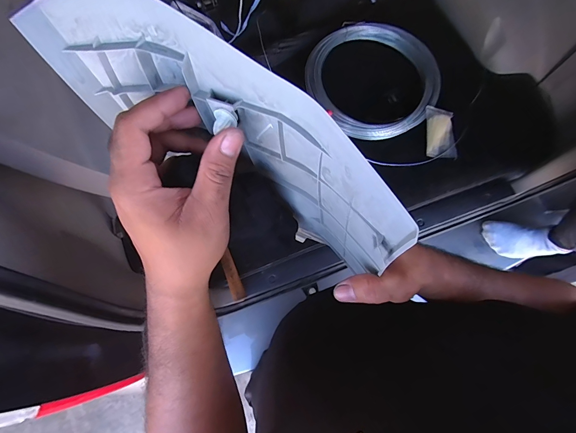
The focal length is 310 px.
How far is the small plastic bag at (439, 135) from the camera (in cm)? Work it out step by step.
Edges: (441, 109), (441, 157)
Real span ≈ 14.4 cm
Apparent span = 157 − 109 = 48 px
Depth = focal length × real span / apparent span = 310 × 14.4 / 48 = 93.0 cm
